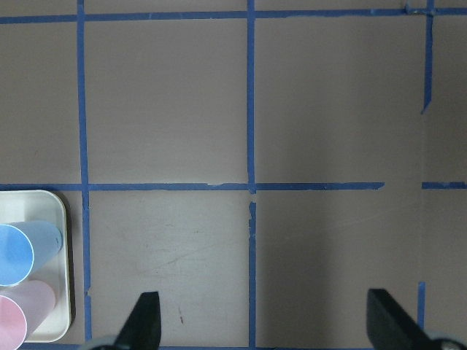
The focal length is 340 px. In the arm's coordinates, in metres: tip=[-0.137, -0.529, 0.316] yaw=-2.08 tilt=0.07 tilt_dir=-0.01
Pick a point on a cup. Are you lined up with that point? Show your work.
Cup: at (26, 302)
Going straight down, the gripper lands at: (252, 206)
Offset right in the picture ≈ -0.291 m
Offset up in the picture ≈ -0.115 m
Picture right, in the arm's axes = (cos(yaw), sin(yaw)) = (cos(-2.08), sin(-2.08)) = (-0.487, -0.873)
Picture up, in the arm's axes = (-sin(yaw), cos(yaw)) = (0.873, -0.487)
Move = offset right × picture right + offset up × picture up = -0.291 × (-0.487, -0.873) + (-0.115) × (0.873, -0.487) = (0.041, 0.310) m
Goal = tip + move = (-0.137, -0.529) + (0.041, 0.310) = (-0.096, -0.219) m
Length of the move = √(0.041² + 0.310²) = 0.313 m
Lined up (within 0.02 m)? 0.313 ≥ 0.02, so no
